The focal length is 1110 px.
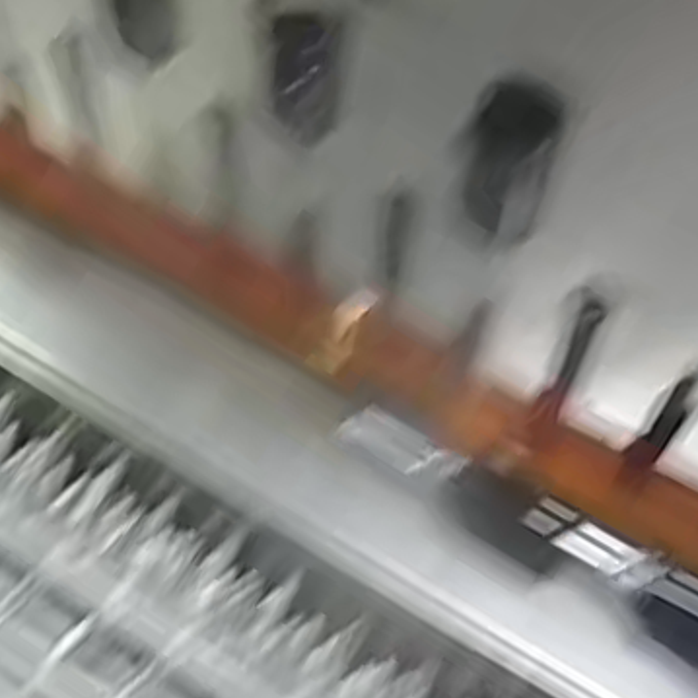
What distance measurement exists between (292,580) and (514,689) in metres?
0.14

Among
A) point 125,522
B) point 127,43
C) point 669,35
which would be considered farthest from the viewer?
point 669,35

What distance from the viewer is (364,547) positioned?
726 millimetres

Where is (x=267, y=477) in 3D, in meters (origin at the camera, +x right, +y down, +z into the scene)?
(-0.057, 0.089, 0.770)

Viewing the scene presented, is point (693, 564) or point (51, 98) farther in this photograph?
point (51, 98)

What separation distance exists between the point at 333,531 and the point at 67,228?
28.3cm

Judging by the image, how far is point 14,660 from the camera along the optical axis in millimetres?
655

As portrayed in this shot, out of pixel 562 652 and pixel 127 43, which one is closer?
pixel 127 43

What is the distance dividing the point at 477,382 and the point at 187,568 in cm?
20.8

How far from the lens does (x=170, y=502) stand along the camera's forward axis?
0.70 metres

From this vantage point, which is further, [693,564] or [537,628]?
[537,628]

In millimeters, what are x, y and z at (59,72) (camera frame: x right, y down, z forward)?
(-171, -163, 648)

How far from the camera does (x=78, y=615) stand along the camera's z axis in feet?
2.17

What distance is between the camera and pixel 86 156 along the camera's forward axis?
0.70 m

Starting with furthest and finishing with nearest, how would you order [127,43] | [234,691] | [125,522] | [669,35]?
[669,35], [125,522], [234,691], [127,43]

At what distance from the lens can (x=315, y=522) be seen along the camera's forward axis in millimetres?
740

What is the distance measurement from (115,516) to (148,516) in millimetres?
21

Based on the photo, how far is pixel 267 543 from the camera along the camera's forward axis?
2.296 feet

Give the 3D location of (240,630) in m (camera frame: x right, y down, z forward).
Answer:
(-0.063, 0.163, 0.640)

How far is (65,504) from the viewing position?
26.92 inches

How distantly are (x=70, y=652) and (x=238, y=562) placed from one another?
0.369 ft

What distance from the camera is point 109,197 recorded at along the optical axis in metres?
0.72

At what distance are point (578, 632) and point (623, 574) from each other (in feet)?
0.28
